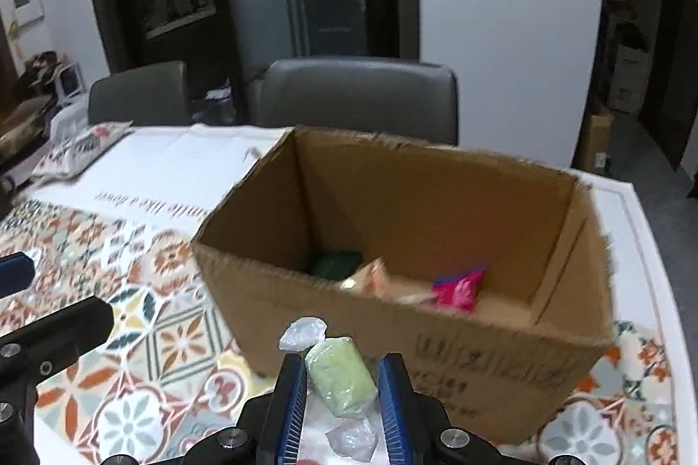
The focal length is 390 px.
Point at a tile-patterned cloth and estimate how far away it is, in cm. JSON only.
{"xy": [171, 379], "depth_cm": 31.5}
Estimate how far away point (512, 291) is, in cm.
33.1
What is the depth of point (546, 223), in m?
0.269
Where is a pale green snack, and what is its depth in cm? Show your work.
Position in the image: (338, 371)
Edge pixels: (322, 340), (358, 413)
Span in the image = sqrt((358 - 322)**2 + (413 - 340)**2) = 81 px
True span ~ 2.7 cm
Distance from the camera = focal length * true span / span in the image = 390 * 2.7 / 81 = 13.0 cm
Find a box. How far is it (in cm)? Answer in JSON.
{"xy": [631, 70], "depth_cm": 223.9}
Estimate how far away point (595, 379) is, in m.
0.278
